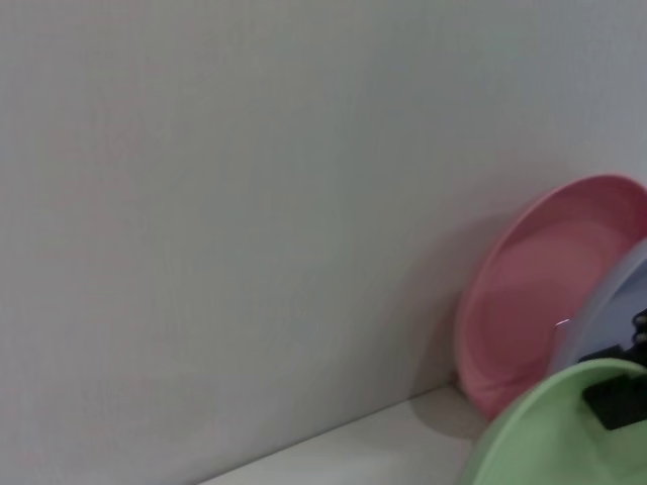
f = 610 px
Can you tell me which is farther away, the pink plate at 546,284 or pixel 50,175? pink plate at 546,284
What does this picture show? Several round, dish-like items in different colours sit at the right side of a white surface against a plain pale wall, with part of a black gripper at the edge.
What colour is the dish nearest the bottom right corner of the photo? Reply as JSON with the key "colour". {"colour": "green"}
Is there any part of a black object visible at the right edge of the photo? Yes, part of a black object can be seen there.
